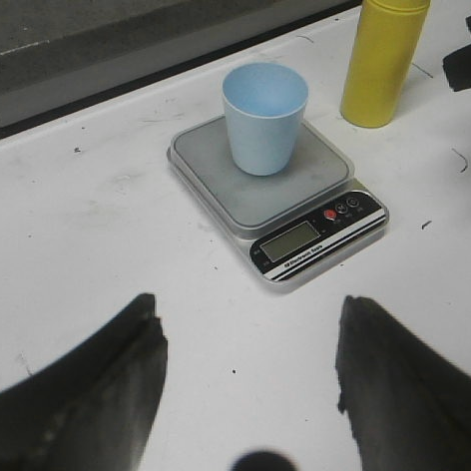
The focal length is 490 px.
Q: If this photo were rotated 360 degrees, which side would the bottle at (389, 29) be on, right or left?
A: right
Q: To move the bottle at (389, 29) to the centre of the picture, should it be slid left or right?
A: left
